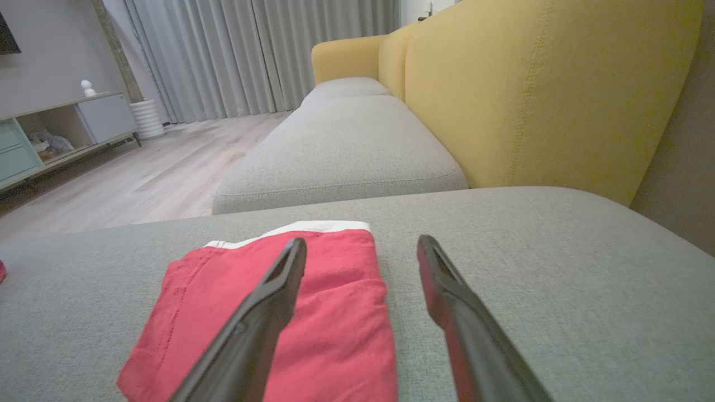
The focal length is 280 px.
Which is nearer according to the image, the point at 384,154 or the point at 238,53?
the point at 384,154

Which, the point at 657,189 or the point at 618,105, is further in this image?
the point at 657,189

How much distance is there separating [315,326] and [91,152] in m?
3.380

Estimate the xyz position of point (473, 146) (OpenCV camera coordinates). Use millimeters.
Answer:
(260, -174, 619)

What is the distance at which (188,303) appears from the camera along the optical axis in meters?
0.189

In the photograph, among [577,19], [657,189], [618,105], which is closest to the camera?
[577,19]

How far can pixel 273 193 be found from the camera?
55.9cm

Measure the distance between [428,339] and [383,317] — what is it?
0.041 m

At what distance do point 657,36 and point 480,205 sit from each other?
0.400 metres

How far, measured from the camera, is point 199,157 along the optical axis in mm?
2013

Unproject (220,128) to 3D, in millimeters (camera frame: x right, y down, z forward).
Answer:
(-1419, -982, 2821)

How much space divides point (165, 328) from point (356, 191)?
416 mm

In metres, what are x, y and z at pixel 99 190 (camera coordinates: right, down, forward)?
(-1.588, -0.204, 1.639)

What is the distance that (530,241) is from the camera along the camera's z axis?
10.98 inches

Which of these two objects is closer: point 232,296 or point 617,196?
point 232,296

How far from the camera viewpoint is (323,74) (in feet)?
8.255

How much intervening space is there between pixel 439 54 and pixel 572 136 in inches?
20.36

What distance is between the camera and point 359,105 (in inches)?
43.73

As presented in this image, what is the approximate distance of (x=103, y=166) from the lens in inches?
82.27

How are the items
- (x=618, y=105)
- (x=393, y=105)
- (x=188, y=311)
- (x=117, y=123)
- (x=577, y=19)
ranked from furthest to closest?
(x=117, y=123) → (x=393, y=105) → (x=618, y=105) → (x=577, y=19) → (x=188, y=311)

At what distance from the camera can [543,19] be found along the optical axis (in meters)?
0.406

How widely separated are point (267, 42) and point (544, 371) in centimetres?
371.2

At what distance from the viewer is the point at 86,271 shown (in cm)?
29.9
